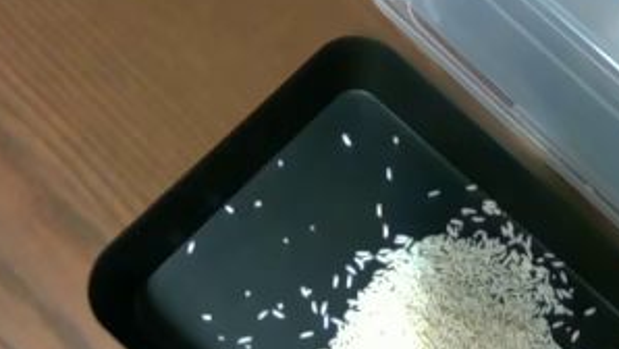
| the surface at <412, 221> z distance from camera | 13.8 in |
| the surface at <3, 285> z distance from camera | 13.9 in |
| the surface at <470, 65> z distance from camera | 14.8 in |
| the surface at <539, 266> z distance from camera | 13.4 in |
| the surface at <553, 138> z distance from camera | 14.0 in |
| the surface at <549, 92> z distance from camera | 13.1 in |
